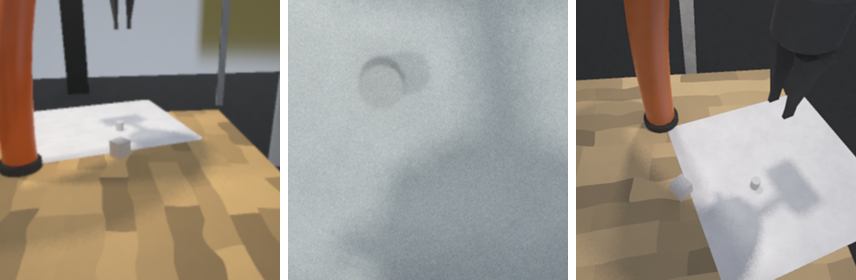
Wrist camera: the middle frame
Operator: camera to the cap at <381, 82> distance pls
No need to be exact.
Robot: That's 40 cm.
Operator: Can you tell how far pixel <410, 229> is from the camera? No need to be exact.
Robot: Roughly 44 cm from the viewpoint.
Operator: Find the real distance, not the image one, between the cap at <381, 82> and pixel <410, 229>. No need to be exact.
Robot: Approximately 8 cm.
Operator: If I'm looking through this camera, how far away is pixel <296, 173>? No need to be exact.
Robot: Pixel <296, 173> sits about 43 cm away.
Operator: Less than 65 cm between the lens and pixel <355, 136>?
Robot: Yep
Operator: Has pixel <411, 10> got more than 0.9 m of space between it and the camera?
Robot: Nope
